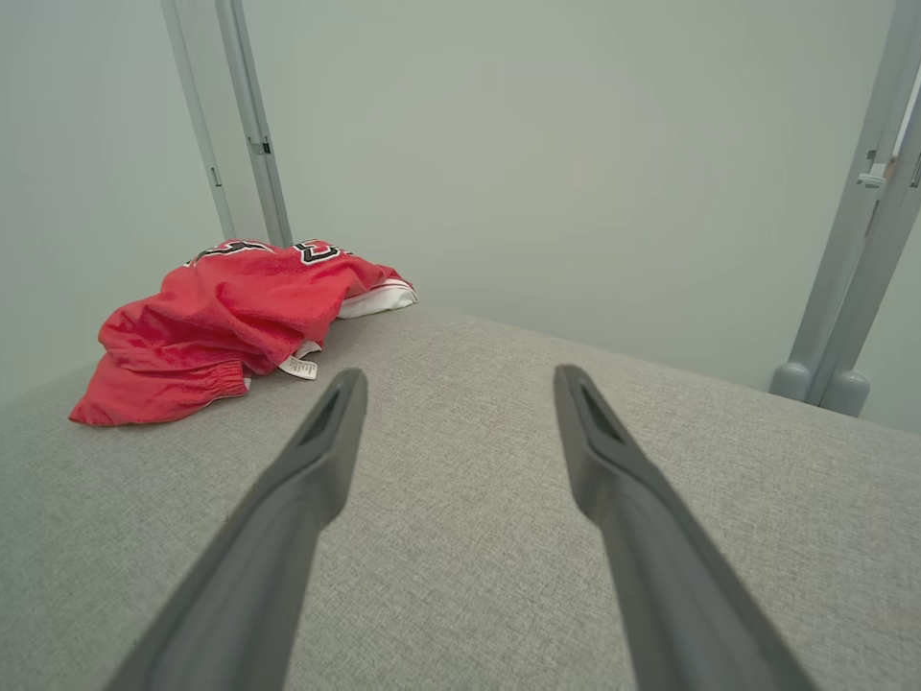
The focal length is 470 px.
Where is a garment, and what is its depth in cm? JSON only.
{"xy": [245, 308], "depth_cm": 34.4}
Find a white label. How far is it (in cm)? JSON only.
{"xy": [295, 368], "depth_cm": 37.2}
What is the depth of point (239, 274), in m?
0.38
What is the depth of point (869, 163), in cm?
45.2
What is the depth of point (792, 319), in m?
0.55
